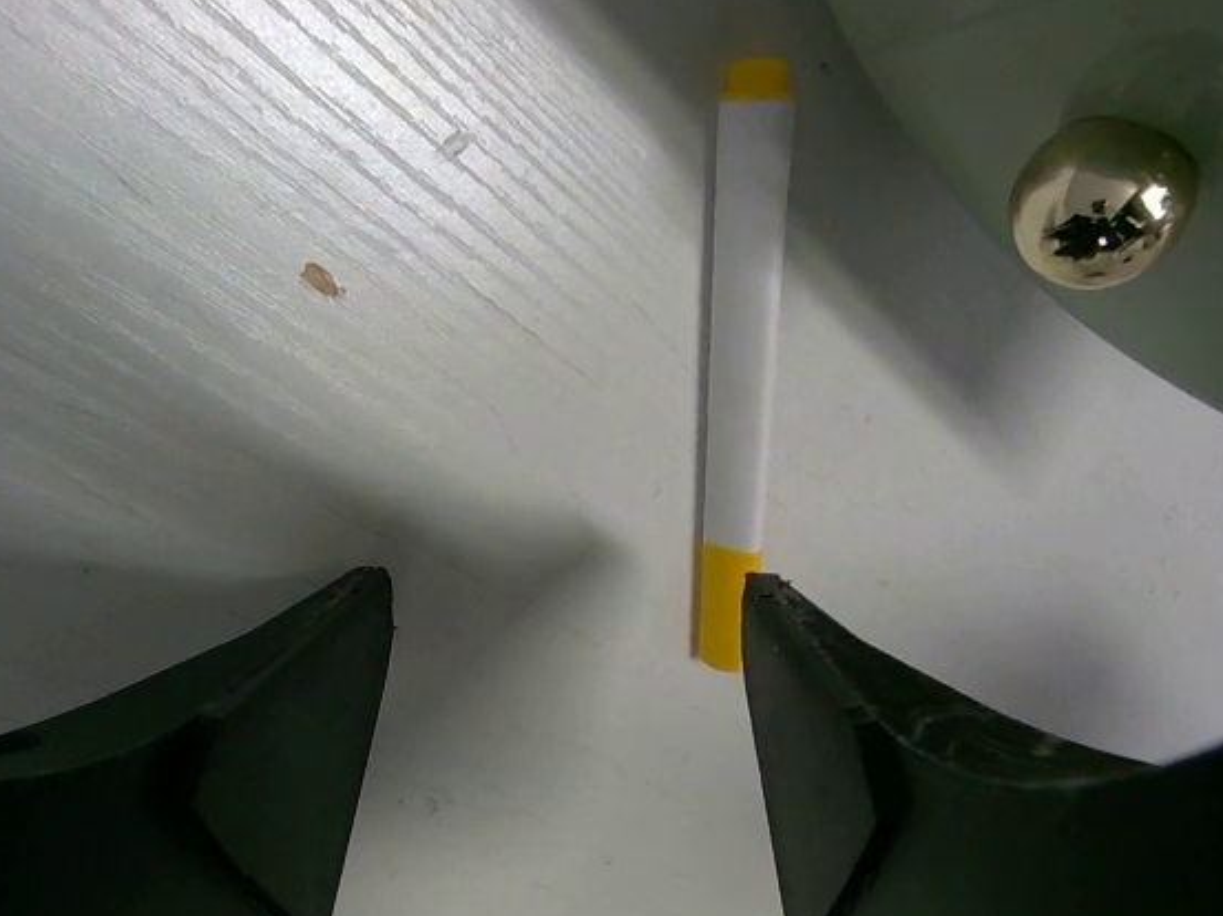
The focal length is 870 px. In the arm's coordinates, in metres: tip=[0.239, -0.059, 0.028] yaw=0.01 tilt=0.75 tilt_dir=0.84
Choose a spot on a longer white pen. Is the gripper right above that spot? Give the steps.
Longer white pen: at (755, 113)
Spot straight below the gripper: (516, 554)
Offset right in the image ≈ 0.043 m
Offset up in the image ≈ 0.077 m
Image right, in the arm's axes = (cos(yaw), sin(yaw)) = (cos(0.01), sin(0.01)) = (1.000, 0.010)
Image up, in the arm's axes = (-sin(yaw), cos(yaw)) = (-0.010, 1.000)
Move = offset right · image right + offset up · image up = 0.043 · (1.000, 0.010) + 0.077 · (-0.010, 1.000) = (0.042, 0.077) m
Target = tip + move = (0.239, -0.059) + (0.042, 0.077) = (0.281, 0.018) m
Distance to move = √(0.042² + 0.077²) = 0.088 m
Lined up (within 0.02 m)? 0.088 ≥ 0.02, so no
